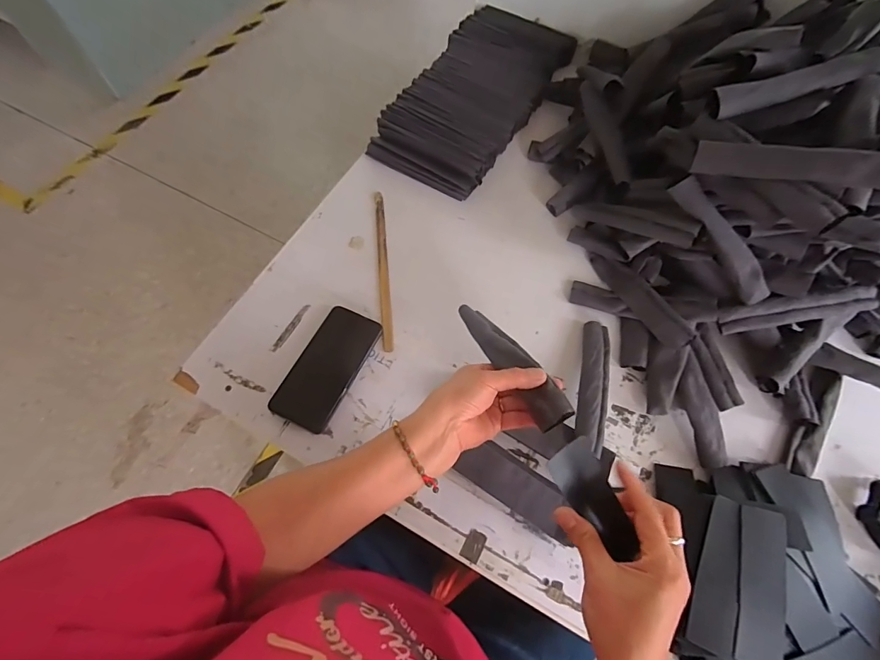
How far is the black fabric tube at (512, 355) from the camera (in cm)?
44.5
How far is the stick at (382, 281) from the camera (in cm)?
61.7
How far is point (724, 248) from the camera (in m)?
0.507
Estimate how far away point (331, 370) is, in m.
0.541
